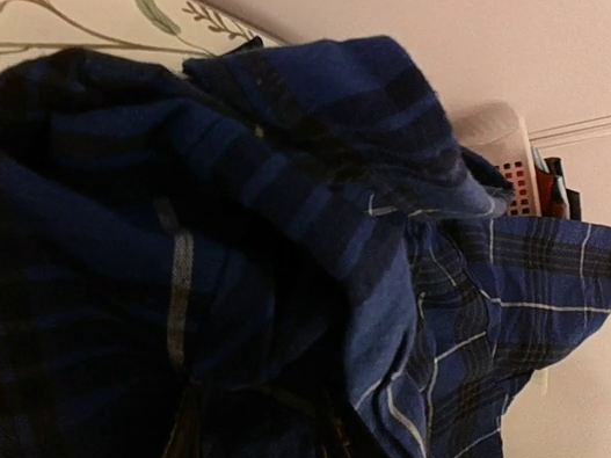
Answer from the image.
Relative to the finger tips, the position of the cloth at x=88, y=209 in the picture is higher.
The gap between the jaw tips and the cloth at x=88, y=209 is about 63 mm.
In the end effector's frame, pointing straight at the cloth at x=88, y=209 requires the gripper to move up.
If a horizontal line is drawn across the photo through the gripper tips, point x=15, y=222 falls above it.
